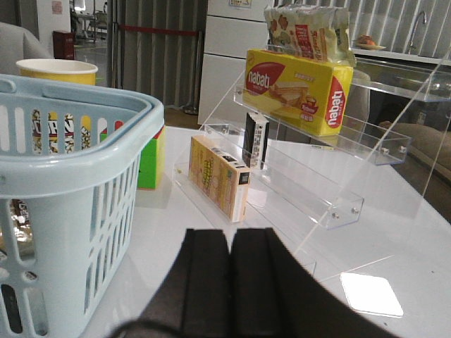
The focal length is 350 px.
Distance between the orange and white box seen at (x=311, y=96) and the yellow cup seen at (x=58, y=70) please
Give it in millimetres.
~423 millimeters
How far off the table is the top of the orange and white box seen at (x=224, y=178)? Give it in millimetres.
~89 millimeters
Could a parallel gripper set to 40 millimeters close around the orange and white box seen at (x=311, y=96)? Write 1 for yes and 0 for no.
0
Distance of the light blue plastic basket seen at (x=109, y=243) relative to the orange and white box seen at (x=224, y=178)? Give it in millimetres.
~217 millimeters
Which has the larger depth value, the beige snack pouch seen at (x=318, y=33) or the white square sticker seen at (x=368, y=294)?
the beige snack pouch
